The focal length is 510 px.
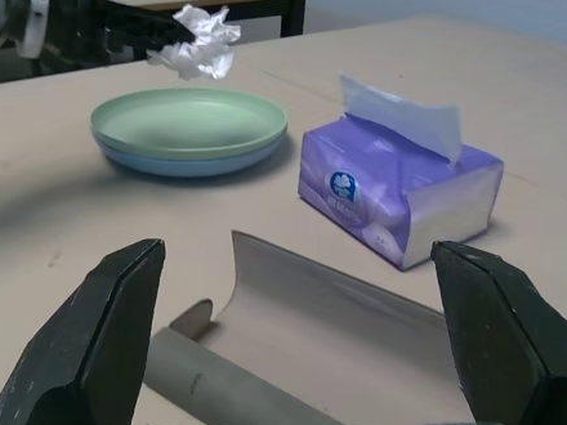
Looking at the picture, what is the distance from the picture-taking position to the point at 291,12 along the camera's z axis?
5.062ft

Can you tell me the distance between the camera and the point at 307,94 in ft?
2.176

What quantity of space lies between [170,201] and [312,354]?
0.623 feet

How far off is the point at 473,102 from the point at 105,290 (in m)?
0.668

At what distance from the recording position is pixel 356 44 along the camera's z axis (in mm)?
926

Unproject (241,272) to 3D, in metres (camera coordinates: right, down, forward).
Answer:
(-0.025, 0.035, 0.298)

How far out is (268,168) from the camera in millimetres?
472

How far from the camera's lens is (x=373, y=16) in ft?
5.438

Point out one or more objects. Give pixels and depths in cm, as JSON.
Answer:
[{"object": "light-blue plate", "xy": [175, 157], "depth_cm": 41.2}]

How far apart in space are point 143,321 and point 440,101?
0.639 meters

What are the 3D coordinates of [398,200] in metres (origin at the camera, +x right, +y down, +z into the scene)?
(0.076, -0.008, 0.343)

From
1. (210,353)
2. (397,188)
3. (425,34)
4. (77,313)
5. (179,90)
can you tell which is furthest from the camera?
(425,34)

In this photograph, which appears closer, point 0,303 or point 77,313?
point 77,313

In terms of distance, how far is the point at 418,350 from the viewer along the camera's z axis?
25.8 cm

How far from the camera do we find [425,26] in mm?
1127

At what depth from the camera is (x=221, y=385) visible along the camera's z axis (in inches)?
9.03

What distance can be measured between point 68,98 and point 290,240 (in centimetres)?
37.5

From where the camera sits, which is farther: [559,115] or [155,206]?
[559,115]
